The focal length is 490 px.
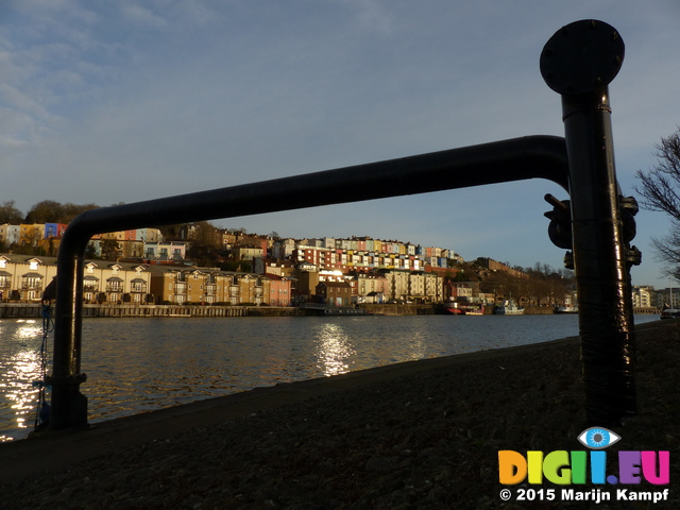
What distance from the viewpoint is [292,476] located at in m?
3.91

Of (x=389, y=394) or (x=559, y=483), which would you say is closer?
(x=559, y=483)

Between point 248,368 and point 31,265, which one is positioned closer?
point 248,368

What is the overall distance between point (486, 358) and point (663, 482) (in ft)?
40.4

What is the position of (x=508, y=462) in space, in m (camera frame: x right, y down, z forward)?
(1.12, 1.39, 3.27)

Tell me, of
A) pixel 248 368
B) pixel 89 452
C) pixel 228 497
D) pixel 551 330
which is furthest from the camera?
pixel 551 330

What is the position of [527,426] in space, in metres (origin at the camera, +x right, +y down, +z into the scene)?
(1.48, 1.35, 3.87)

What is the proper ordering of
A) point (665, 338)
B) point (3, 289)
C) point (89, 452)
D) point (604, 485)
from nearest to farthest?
point (604, 485), point (89, 452), point (665, 338), point (3, 289)

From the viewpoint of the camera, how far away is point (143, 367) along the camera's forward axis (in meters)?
21.2

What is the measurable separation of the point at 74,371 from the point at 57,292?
127 cm

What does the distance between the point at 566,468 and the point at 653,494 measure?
0.53 meters

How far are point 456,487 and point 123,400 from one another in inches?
489

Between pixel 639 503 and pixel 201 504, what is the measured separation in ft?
9.38

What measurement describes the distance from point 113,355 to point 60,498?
23.6m

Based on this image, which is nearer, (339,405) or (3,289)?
(339,405)

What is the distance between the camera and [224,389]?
1558 centimetres

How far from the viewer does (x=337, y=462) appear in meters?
4.06

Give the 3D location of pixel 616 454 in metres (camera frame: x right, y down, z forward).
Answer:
(1.74, 1.26, 3.09)

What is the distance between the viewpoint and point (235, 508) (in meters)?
3.46

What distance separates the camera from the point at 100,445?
6.82 metres

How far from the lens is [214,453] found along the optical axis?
5301 millimetres

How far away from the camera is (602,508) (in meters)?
2.59

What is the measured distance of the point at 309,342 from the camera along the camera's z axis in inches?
1467
